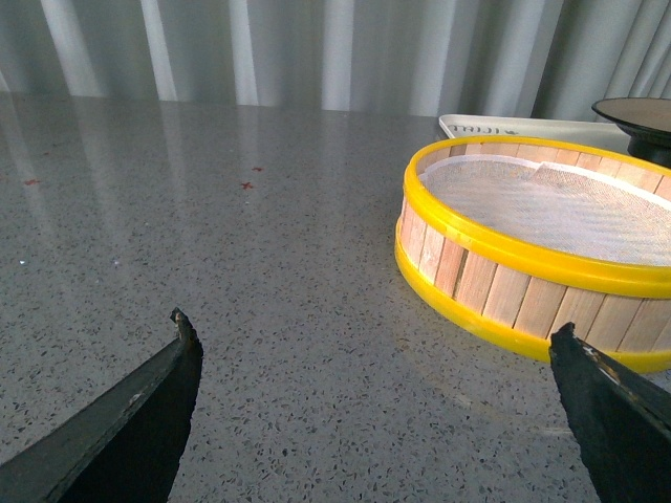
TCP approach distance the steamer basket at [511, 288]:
10.8 cm
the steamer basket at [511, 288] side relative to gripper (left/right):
Right
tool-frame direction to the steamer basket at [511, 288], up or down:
Down
